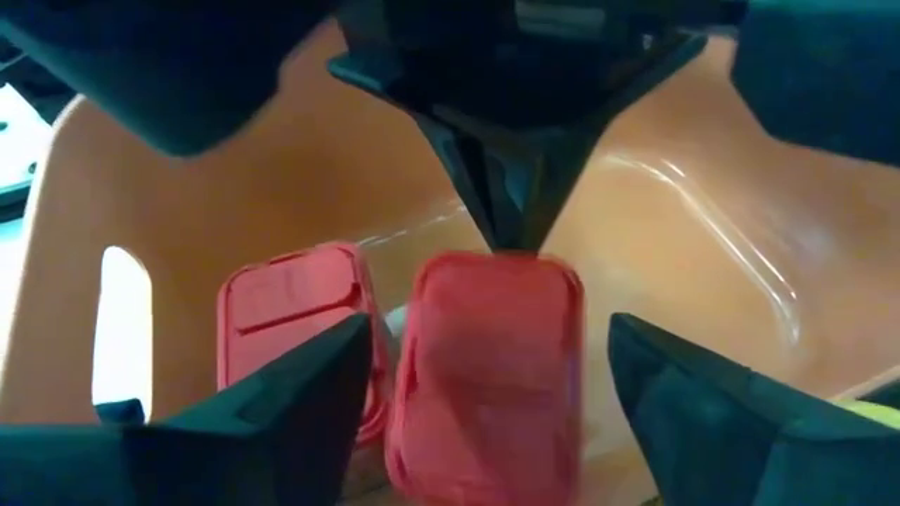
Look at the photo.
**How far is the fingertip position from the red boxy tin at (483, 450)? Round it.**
3 centimetres

